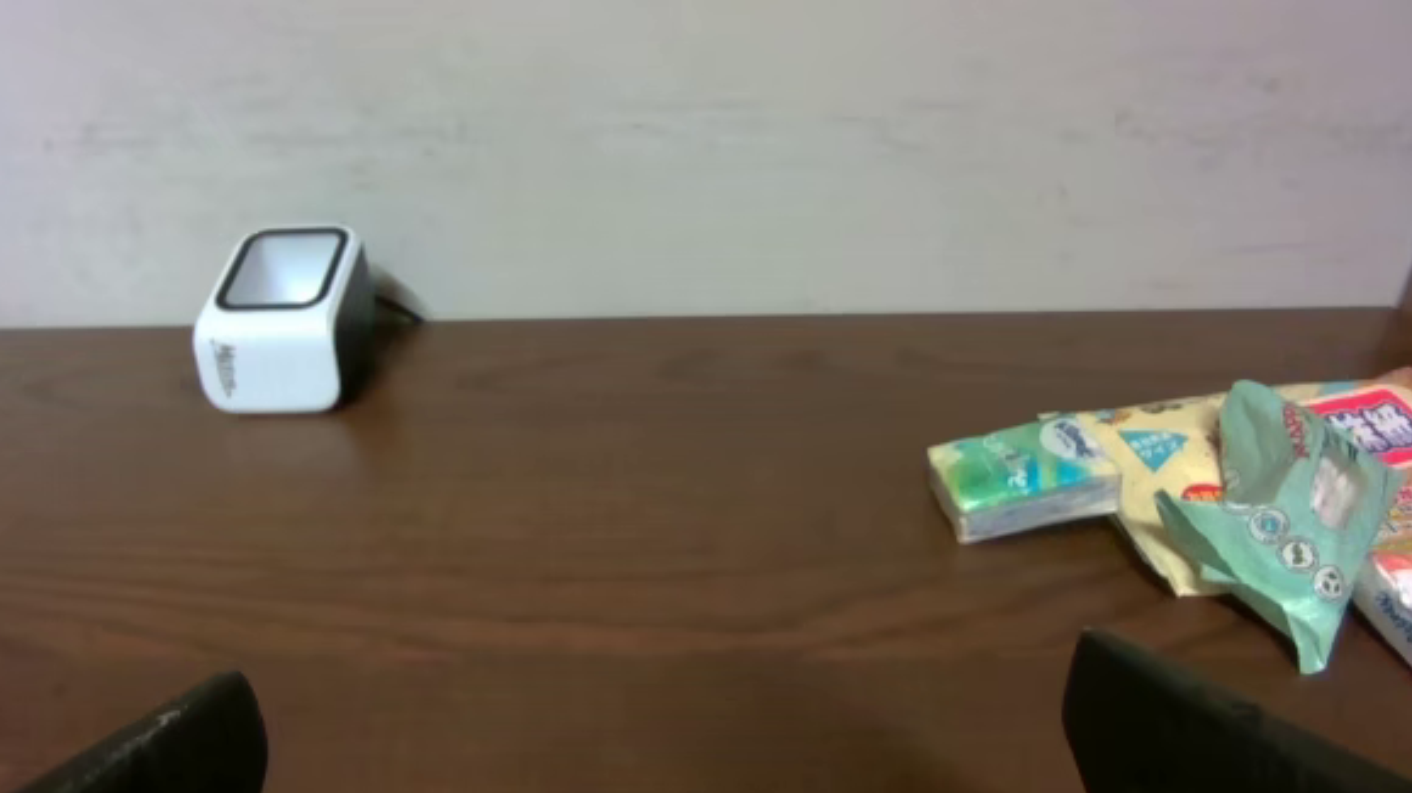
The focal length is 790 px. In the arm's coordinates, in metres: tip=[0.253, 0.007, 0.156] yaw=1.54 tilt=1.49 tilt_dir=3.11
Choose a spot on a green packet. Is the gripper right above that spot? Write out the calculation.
Green packet: pixel (1276, 538)
Going straight down, the gripper lands: below the picture
Offset right in the picture ≈ 0.256 m
Offset up in the picture ≈ 0.193 m
Picture right, in the arm's axes = (cos(yaw), sin(yaw)) = (cos(1.54), sin(1.54)) = (0.031, 1.000)
Picture up, in the arm's axes = (-sin(yaw), cos(yaw)) = (-1.000, 0.031)
Move = offset right · picture right + offset up · picture up = 0.256 · (0.031, 1.000) + 0.193 · (-1.000, 0.031) = (-0.185, 0.262) m
Goal = tip + move = (0.253, 0.007) + (-0.185, 0.262) = (0.068, 0.269) m
Distance to move = √((-0.185)² + 0.262²) = 0.321 m
Lined up (within 0.02 m)? 0.321 ≥ 0.02, so no
